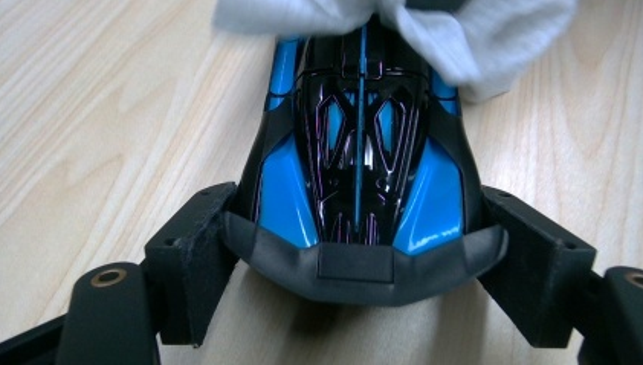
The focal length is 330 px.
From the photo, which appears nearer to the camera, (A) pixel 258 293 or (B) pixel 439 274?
(B) pixel 439 274

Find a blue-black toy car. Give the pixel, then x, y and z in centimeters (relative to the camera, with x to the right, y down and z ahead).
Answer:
(362, 142), at (1.0, -0.9, 7.9)

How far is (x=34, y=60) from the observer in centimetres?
16.3

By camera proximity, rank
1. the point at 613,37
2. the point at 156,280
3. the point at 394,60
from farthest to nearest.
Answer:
the point at 613,37, the point at 394,60, the point at 156,280

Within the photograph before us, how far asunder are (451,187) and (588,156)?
77 millimetres

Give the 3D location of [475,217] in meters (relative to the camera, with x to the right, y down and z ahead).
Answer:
(0.035, 0.008, 0.075)

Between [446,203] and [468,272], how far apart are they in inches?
0.63

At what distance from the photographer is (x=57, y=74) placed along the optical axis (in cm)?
15.7

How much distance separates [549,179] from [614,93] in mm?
49

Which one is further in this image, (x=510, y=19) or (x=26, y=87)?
(x=26, y=87)

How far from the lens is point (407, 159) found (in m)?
0.079

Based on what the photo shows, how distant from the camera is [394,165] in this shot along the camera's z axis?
0.257ft

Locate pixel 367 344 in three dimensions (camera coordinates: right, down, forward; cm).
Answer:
(1.3, 4.7, 9.7)

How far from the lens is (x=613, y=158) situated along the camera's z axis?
0.115 meters

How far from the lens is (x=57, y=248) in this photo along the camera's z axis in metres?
0.119

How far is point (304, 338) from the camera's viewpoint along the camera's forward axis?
0.099 meters

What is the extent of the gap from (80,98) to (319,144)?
13.2cm

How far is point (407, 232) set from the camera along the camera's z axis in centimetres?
7.2
